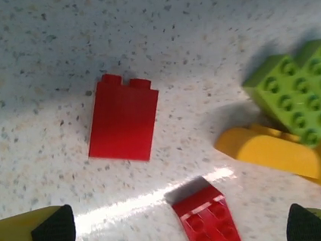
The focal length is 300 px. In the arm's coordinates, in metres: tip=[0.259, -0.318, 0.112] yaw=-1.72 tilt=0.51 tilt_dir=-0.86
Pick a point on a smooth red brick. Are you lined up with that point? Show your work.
Smooth red brick: pixel (123, 118)
Going straight down, the gripper lands at: (138, 167)
Error right in the picture ~ -0.008 m
Error up in the picture ~ 0.027 m
Picture right, in the arm's axes = (cos(yaw), sin(yaw)) = (cos(-1.72), sin(-1.72)) = (-0.149, -0.989)
Picture up, in the arm's axes = (-sin(yaw), cos(yaw)) = (0.989, -0.149)
Move = error right * picture right + error up * picture up = -0.008 * (-0.149, -0.989) + 0.027 * (0.989, -0.149) = (0.028, 0.004) m
New position = tip + move = (0.259, -0.318) + (0.028, 0.004) = (0.287, -0.314) m
Distance to move = sqrt(0.028**2 + 0.004**2) = 0.028 m
Lined up (within 0.02 m)? 0.028 >= 0.02, so no
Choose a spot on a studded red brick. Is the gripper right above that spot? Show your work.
Studded red brick: pixel (212, 235)
Going straight down, the gripper lands at: (138, 167)
Error right in the picture ~ 0.049 m
Error up in the picture ~ -0.051 m
Picture right, in the arm's axes = (cos(yaw), sin(yaw)) = (cos(-1.72), sin(-1.72)) = (-0.149, -0.989)
Picture up, in the arm's axes = (-sin(yaw), cos(yaw)) = (0.989, -0.149)
Move = error right * picture right + error up * picture up = 0.049 * (-0.149, -0.989) + (-0.051) * (0.989, -0.149) = (-0.058, -0.041) m
New position = tip + move = (0.259, -0.318) + (-0.058, -0.041) = (0.201, -0.359) m
Distance to move = sqrt((-0.058)**2 + (-0.041)**2) = 0.071 m
Lined up (within 0.02 m)? 0.071 >= 0.02, so no
